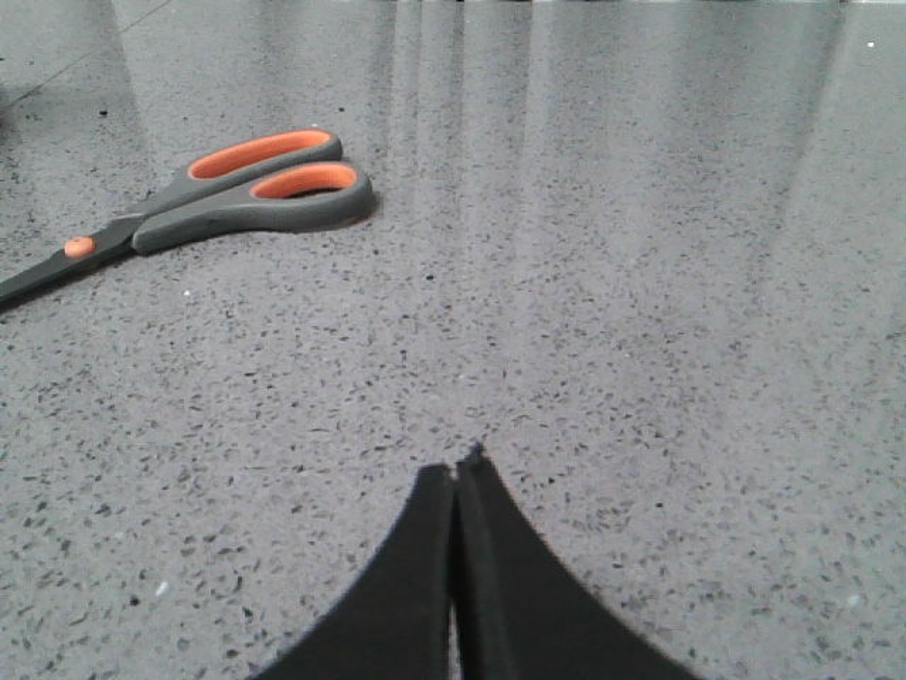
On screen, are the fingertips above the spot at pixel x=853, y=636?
Yes.
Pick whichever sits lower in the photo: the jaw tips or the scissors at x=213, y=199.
The jaw tips.
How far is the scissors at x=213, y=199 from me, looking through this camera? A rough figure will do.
272 millimeters.
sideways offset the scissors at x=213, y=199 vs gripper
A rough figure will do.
94 millimeters left.
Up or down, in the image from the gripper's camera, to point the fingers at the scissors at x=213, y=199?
Up.
